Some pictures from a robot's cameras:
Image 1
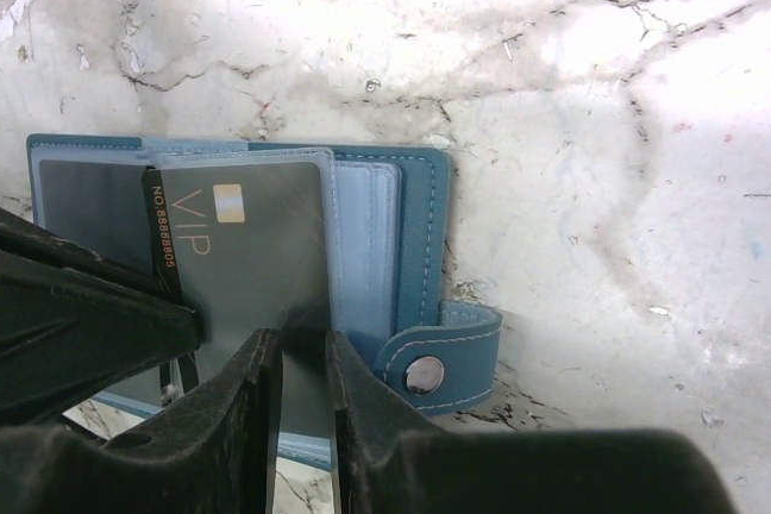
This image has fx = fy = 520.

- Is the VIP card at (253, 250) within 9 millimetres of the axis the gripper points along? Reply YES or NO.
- NO
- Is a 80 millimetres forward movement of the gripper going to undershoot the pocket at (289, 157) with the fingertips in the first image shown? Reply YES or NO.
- NO
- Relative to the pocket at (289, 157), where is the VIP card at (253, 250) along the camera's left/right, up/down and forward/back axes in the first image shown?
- left by 11 millimetres, down by 24 millimetres, forward by 11 millimetres
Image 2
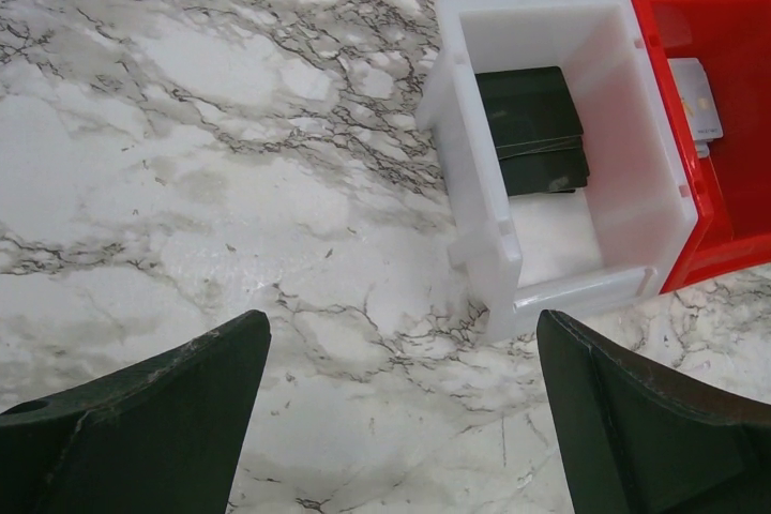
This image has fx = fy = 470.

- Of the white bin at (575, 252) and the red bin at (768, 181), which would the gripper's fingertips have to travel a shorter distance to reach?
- the white bin
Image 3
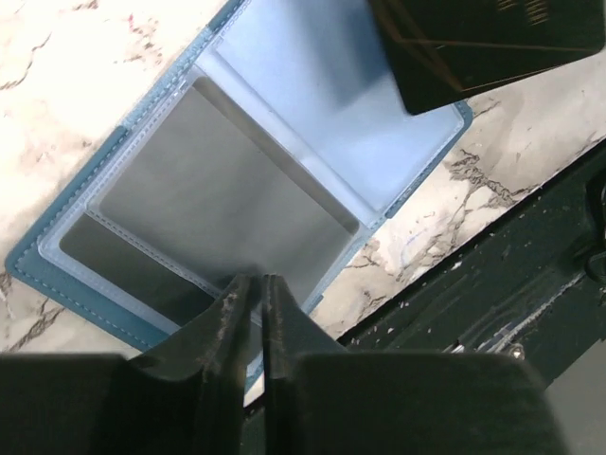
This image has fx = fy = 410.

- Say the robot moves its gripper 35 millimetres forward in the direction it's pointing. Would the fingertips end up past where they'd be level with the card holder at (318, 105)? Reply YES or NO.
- NO
